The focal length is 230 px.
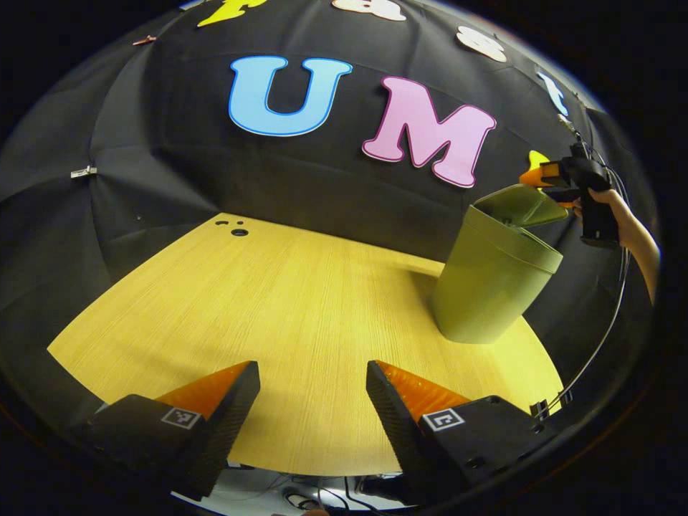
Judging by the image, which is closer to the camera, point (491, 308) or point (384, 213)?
point (491, 308)

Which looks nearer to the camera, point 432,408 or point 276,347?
point 432,408

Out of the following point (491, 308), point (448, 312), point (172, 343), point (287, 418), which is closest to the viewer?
point (287, 418)

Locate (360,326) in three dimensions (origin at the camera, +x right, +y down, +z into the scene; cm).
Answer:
(3.4, 14.9, 42.5)

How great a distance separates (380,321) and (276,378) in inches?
9.85

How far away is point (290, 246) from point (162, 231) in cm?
47.7

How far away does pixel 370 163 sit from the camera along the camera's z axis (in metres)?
0.594

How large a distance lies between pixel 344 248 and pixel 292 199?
9.49 inches

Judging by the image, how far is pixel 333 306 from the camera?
46.1cm

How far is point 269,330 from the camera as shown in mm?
352

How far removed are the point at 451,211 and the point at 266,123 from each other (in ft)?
2.005

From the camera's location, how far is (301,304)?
0.438 m

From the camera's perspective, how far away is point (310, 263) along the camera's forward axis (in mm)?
598

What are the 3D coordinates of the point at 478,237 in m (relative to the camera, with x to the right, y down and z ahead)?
(0.270, -0.047, 0.401)

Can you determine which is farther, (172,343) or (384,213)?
(384,213)

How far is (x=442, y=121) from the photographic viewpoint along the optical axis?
49.5cm

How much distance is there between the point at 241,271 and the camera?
48.3 cm

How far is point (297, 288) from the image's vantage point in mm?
484

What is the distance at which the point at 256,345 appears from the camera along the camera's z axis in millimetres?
314

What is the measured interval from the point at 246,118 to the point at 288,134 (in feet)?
0.440

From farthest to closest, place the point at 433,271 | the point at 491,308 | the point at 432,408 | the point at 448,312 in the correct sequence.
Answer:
the point at 433,271, the point at 448,312, the point at 491,308, the point at 432,408

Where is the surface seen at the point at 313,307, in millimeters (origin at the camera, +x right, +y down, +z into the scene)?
(-59, 112, 441)

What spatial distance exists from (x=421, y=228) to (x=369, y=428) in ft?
2.092
